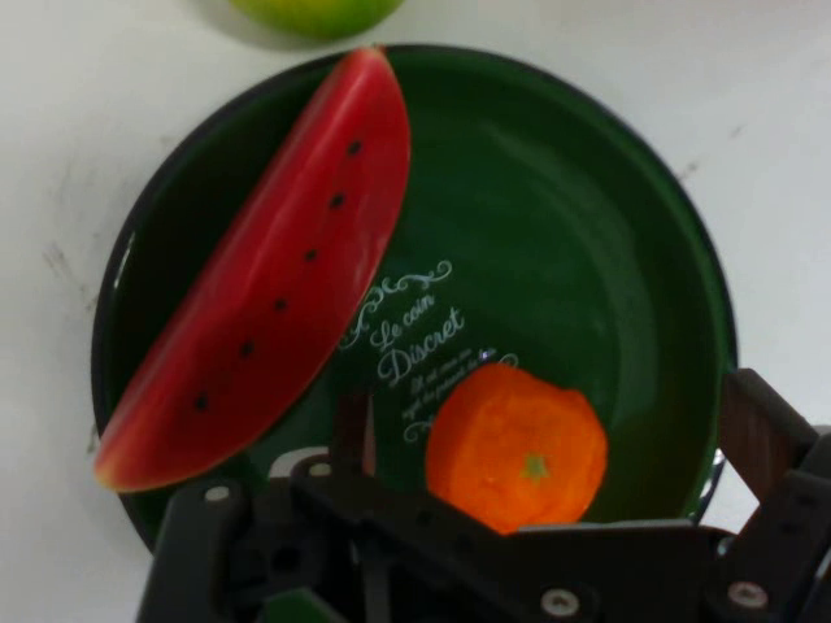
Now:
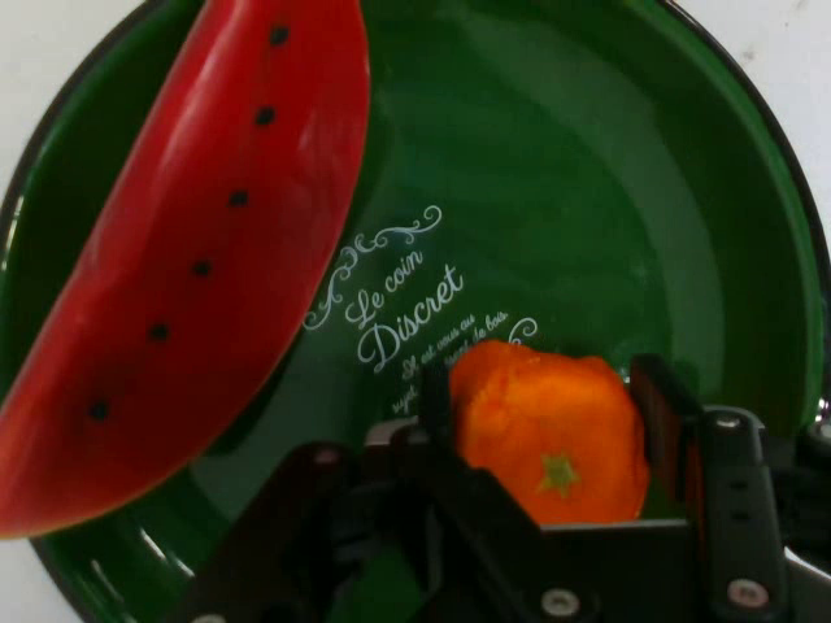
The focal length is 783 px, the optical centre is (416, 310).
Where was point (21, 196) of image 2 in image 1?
[142, 242]
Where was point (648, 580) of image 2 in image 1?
on the gripper
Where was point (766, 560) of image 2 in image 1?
on the gripper
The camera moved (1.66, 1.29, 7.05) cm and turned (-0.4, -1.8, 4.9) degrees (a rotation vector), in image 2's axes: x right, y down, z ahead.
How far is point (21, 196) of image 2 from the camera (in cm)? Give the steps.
In image 1: (142, 242)
Lens distortion: small
Without the rotation = (142, 242) rotated by (0.4, 1.8, -4.9) degrees = (164, 260)
Parallax in x = 164 - 21 = 143 px
Pixels from centre = 164 - 416 = -252 px
Depth = (focal length · move right - pixels from centre · move ahead) / parallax = (783 · 1.66 - (-252) · 7.05) / 143 = (1299.78 - (-1776.6)) / 143 = 3076.38 / 143 = 21.5 cm
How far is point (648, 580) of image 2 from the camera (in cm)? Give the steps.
In image 1: it moves with the camera, so can't triangulate
Depth ≈ 10.6 cm
